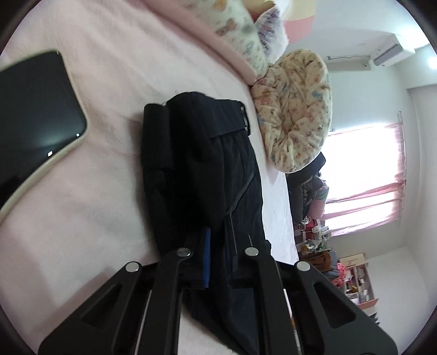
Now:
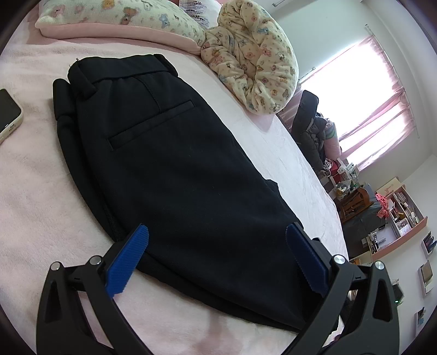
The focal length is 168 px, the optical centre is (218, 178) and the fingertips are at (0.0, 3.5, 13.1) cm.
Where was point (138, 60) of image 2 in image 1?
[231, 109]
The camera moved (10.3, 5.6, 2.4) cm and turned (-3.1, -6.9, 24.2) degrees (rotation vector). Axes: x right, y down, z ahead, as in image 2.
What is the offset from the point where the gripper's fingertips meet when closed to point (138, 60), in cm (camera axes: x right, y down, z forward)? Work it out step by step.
Match in image 1: (231, 109)
Lens distortion: too large to triangulate
Depth by eye ≈ 16.0 cm
Right of the camera ≈ -10.3 cm
Down from the camera ≈ -15.4 cm
Offset = (right, down, depth) − fingertips = (-10.3, -15.4, 16.0) − (0.0, 3.5, 13.1) = (-10.3, -18.9, 2.9) cm
If I closed now, would that point be between the fingertips? no
